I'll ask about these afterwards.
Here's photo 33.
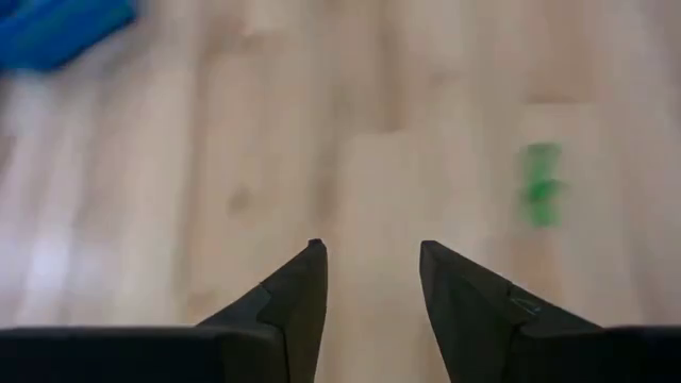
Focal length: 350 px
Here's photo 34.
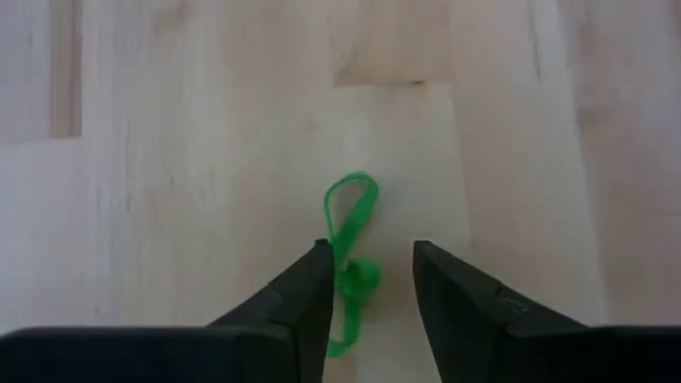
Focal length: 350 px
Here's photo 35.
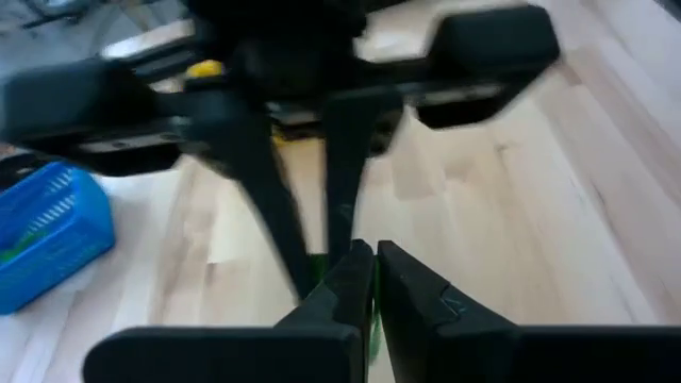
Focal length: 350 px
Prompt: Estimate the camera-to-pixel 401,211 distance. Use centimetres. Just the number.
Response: 27.9

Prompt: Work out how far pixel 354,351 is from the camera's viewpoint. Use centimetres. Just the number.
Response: 3.6

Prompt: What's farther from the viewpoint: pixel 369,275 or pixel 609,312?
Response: pixel 609,312

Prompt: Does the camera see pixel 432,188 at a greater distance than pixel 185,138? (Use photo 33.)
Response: no

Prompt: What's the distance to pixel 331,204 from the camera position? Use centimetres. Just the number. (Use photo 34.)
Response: 11.7

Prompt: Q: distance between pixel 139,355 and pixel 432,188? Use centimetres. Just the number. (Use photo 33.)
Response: 21.9

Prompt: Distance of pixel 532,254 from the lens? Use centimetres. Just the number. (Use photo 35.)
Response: 23.2

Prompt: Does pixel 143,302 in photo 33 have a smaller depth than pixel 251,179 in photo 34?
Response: no

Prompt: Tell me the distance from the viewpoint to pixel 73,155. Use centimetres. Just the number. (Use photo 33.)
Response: 30.1

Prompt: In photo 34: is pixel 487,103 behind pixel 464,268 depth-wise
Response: yes

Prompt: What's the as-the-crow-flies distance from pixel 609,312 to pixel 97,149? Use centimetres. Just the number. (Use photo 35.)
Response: 27.7

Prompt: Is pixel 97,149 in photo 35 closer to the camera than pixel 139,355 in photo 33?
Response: no

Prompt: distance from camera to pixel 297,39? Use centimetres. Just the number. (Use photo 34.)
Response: 12.4

